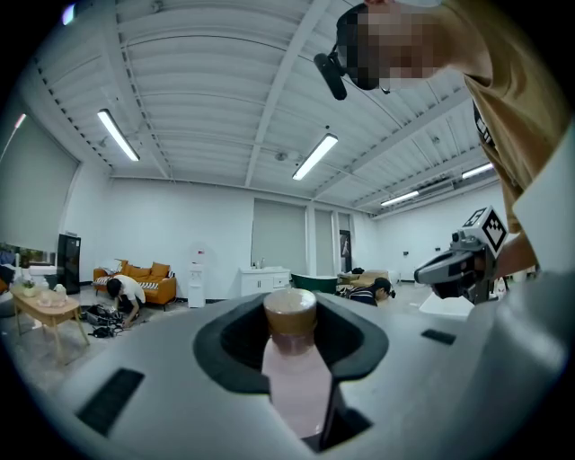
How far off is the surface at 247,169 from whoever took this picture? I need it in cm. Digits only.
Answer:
264.1
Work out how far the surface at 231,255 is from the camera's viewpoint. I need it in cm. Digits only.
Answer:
274.9
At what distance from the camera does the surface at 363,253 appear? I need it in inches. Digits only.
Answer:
168.8
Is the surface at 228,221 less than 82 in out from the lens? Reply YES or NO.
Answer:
NO
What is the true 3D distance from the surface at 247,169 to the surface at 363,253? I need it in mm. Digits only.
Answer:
4359
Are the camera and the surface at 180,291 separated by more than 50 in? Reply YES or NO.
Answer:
YES
